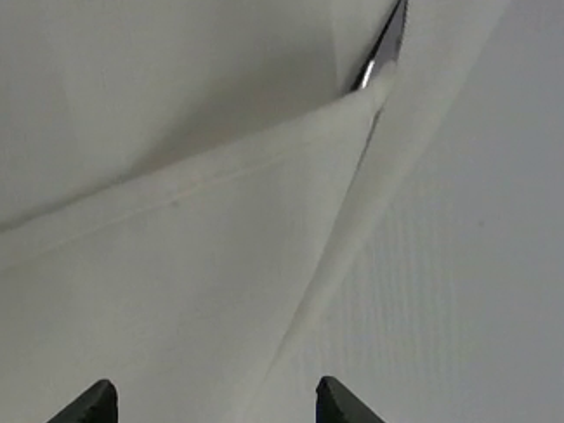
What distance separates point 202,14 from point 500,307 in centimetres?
15.7

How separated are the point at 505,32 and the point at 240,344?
0.430ft

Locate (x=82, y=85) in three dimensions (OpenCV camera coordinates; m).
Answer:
(-0.050, -0.031, 0.171)

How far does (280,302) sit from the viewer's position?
21.4 centimetres

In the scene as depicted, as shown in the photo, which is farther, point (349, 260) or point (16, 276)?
point (349, 260)

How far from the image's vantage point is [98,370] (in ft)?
0.620

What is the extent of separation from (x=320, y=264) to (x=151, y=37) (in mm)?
86

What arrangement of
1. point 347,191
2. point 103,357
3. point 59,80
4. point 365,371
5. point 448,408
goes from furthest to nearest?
point 448,408, point 365,371, point 347,191, point 103,357, point 59,80

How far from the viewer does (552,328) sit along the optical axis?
280 millimetres

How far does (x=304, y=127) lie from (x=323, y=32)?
27mm

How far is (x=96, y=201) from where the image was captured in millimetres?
179

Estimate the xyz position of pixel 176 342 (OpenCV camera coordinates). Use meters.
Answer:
(-0.032, 0.039, 0.199)

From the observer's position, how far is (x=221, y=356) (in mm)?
208

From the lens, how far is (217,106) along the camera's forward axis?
0.624 feet

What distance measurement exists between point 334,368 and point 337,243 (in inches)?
1.76

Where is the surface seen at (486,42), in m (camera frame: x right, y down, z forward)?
(0.064, -0.053, 0.230)

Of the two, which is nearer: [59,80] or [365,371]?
[59,80]

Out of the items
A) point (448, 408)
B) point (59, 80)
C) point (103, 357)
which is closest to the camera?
point (59, 80)

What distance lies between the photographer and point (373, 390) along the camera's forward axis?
0.242 metres

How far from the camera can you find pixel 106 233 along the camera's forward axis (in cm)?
18.2

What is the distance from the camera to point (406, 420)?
10.00 inches

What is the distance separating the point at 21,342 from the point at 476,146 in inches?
6.24

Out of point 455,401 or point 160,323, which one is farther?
point 455,401
